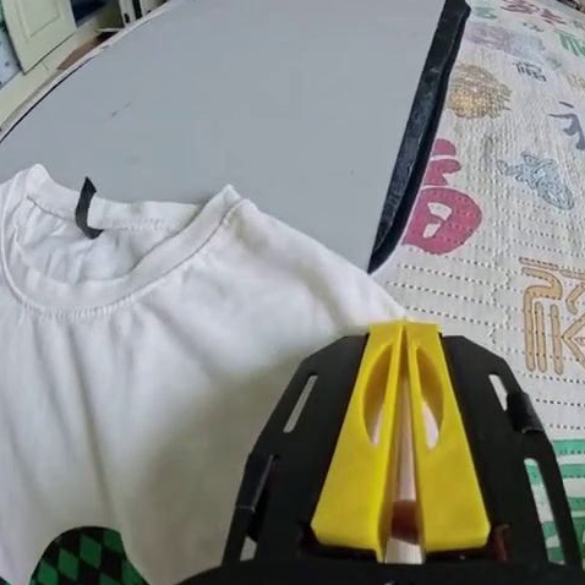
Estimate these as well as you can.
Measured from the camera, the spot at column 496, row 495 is 51 millimetres away.
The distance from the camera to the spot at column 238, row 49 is 357 millimetres.
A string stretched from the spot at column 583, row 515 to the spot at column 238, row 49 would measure 516 millimetres.
